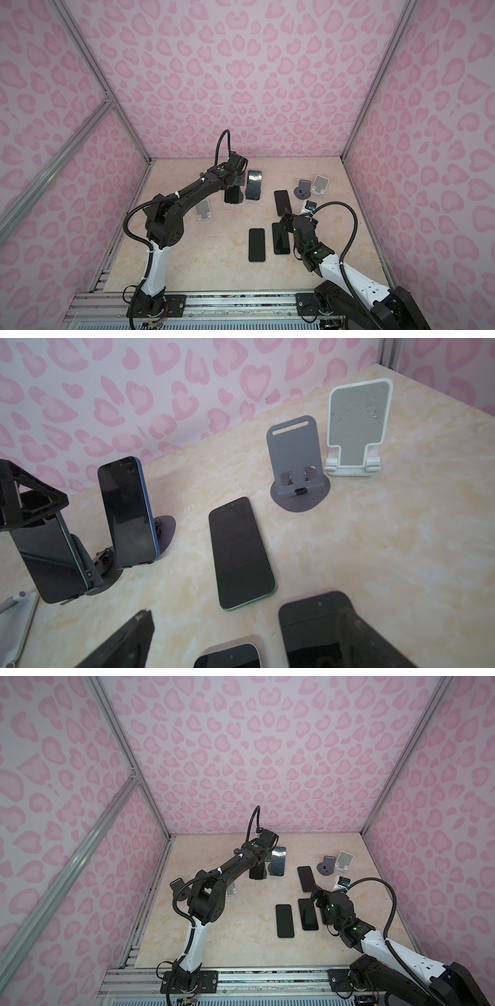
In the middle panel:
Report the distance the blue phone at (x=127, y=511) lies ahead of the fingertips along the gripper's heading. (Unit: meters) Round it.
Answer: 0.19
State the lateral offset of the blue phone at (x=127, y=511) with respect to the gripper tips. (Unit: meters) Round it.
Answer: 0.17 to the left
